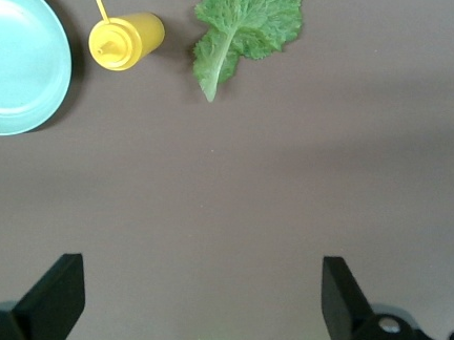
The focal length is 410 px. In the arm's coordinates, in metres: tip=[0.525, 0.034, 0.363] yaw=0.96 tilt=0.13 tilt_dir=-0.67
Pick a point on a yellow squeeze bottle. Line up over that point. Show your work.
Yellow squeeze bottle: at (126, 39)
Going straight down, the gripper lands at: (224, 94)
Offset right in the image ≈ -0.081 m
Offset up in the image ≈ 0.079 m
Image right, in the arm's axes = (cos(yaw), sin(yaw)) = (cos(0.96), sin(0.96)) = (0.574, 0.819)
Image up, in the arm's axes = (-sin(yaw), cos(yaw)) = (-0.819, 0.574)
Move = offset right × image right + offset up × image up = -0.081 × (0.574, 0.819) + 0.079 × (-0.819, 0.574) = (-0.111, -0.021) m
New position = tip + move = (0.525, 0.034) + (-0.111, -0.021) = (0.414, 0.013) m
Length of the move = √((-0.111)² + (-0.021)²) = 0.113 m
Lined up before moving (within 0.02 m)? 0.113 ≥ 0.02, so no
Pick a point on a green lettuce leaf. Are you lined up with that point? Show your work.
Green lettuce leaf: at (246, 19)
Going straight down, the gripper lands at: (224, 94)
Offset right in the image ≈ 0.028 m
Offset up in the image ≈ 0.093 m
Image right, in the arm's axes = (cos(yaw), sin(yaw)) = (cos(0.96), sin(0.96)) = (0.574, 0.819)
Image up, in the arm's axes = (-sin(yaw), cos(yaw)) = (-0.819, 0.574)
Move = offset right × image right + offset up × image up = 0.028 × (0.574, 0.819) + 0.093 × (-0.819, 0.574) = (-0.060, 0.076) m
New position = tip + move = (0.525, 0.034) + (-0.060, 0.076) = (0.465, 0.110) m
Length of the move = √((-0.060)² + 0.076²) = 0.097 m
Lined up (within 0.02 m)? 0.097 ≥ 0.02, so no
